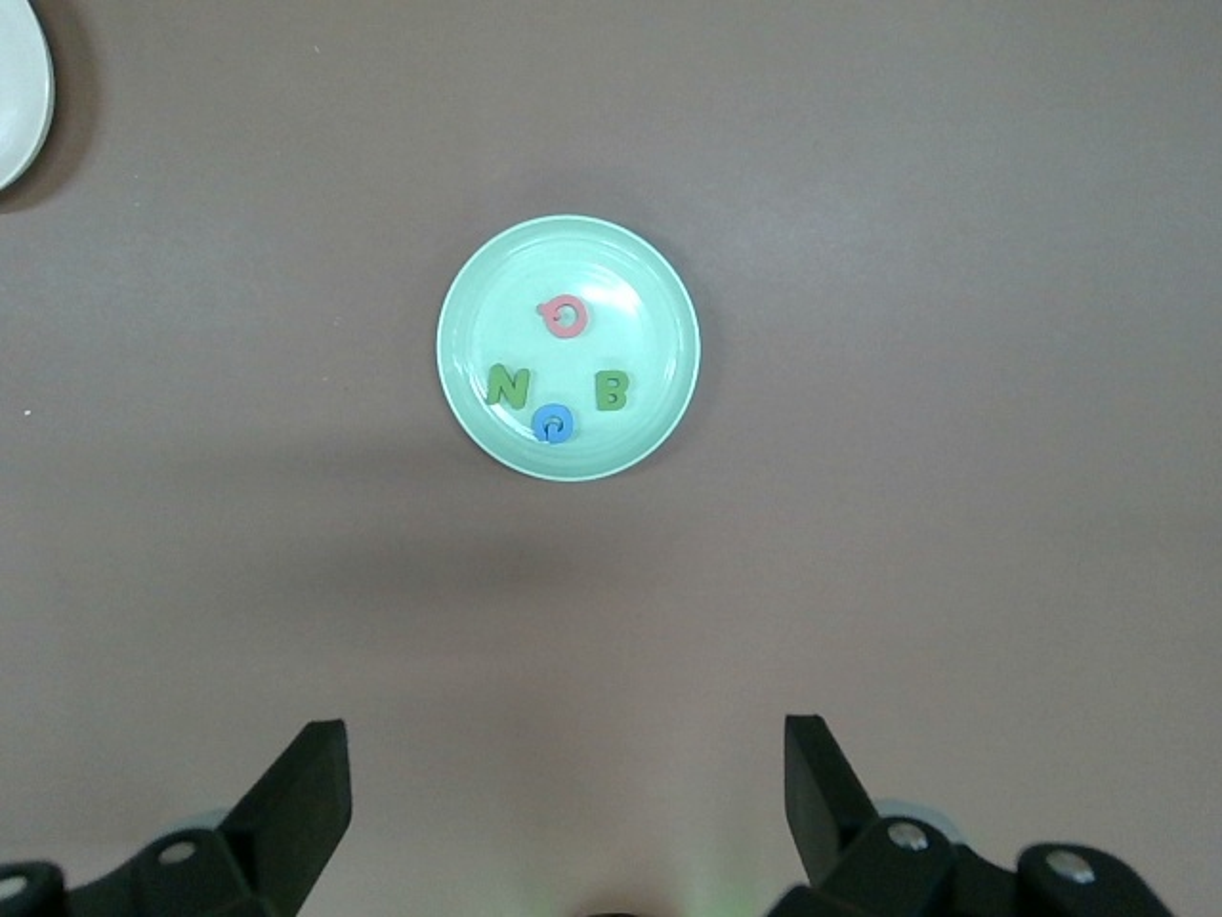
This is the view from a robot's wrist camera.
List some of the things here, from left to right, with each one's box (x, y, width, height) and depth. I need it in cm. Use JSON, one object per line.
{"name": "mint green plate", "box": [437, 216, 264, 265], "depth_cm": 57.7}
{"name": "green letter n", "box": [487, 363, 44, 46], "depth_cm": 58.1}

